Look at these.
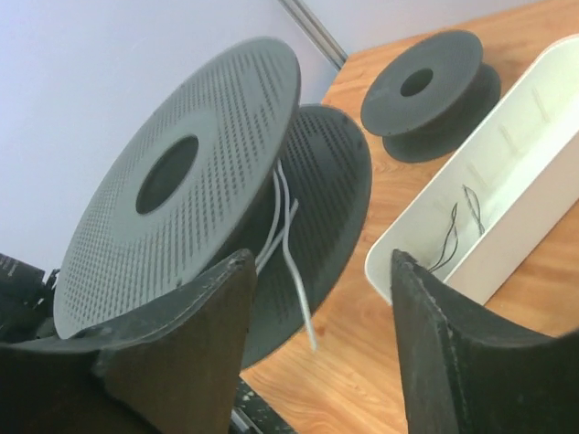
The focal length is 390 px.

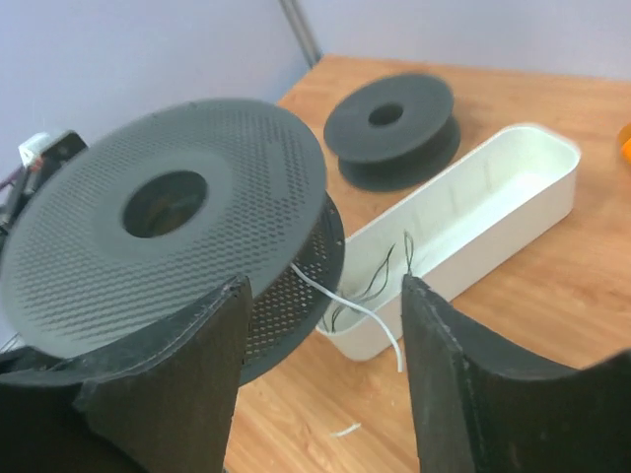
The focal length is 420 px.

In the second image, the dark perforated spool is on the left.
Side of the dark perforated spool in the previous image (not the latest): right.
